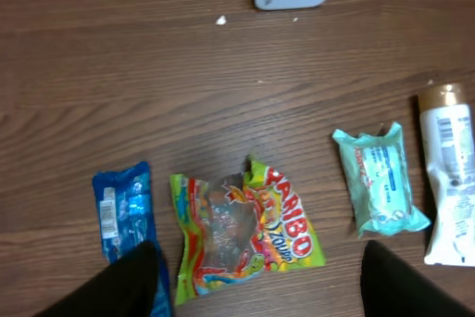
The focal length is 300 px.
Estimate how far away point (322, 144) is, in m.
0.353
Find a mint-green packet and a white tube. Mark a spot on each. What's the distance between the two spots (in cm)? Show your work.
Mint-green packet: at (372, 154), depth ≈ 31.8 cm
White tube: at (463, 246), depth ≈ 33.4 cm
Difference across the image ≈ 15.1 cm
Depth difference = 33.4 − 31.8 = 1.6 cm
Total distance = √(difference across the image² + depth difference²) = √(15.1² + 1.6²) = 15.2 cm
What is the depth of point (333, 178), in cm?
35.1
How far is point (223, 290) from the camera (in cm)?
32.3
